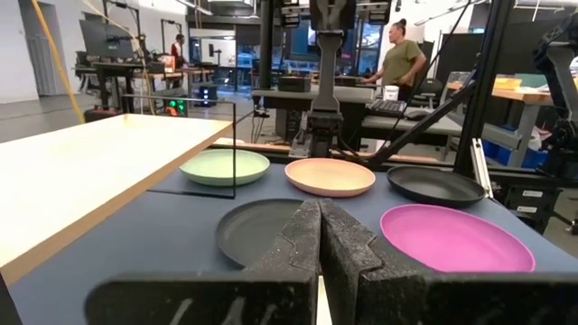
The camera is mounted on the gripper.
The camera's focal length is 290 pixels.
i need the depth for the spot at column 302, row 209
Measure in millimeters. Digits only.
96
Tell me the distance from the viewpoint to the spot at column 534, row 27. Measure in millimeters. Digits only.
2687
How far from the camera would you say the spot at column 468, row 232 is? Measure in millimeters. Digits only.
453
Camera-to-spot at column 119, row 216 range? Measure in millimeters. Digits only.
458
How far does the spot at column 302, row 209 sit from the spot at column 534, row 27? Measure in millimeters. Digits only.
3668
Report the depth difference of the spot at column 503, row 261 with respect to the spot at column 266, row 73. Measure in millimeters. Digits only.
-685
